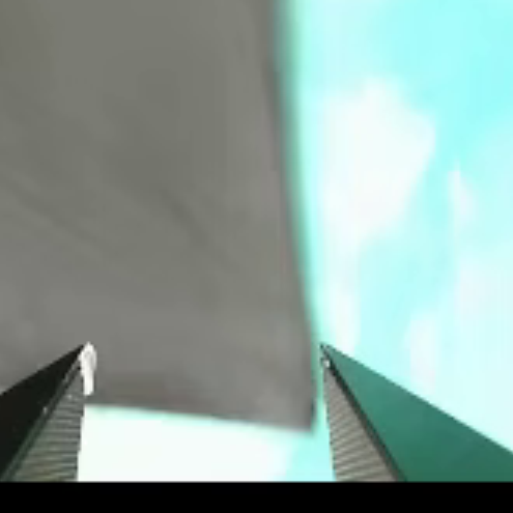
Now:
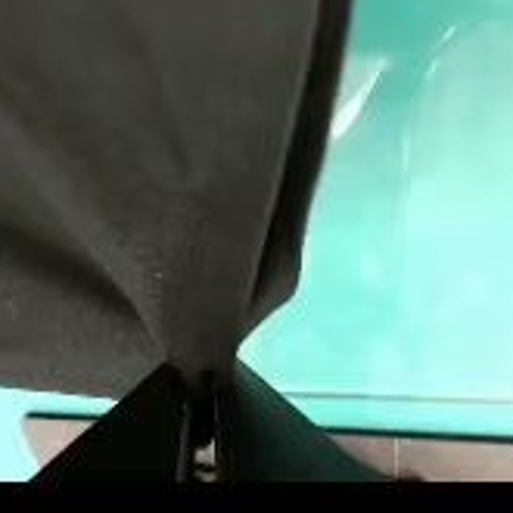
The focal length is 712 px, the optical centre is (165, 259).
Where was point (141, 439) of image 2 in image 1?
on the gripper
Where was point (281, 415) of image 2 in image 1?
on the gripper
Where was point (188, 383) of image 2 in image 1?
on the gripper
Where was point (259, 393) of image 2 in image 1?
on the gripper
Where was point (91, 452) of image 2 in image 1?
on the gripper
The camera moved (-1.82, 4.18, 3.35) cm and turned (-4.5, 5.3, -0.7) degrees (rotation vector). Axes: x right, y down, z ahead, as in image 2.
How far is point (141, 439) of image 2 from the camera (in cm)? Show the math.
Same point in image 1: it moves with the camera, so can't triangulate
Depth: about 11.5 cm
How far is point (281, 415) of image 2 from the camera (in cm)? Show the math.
Same point in image 1: it moves with the camera, so can't triangulate
Depth: about 12.4 cm
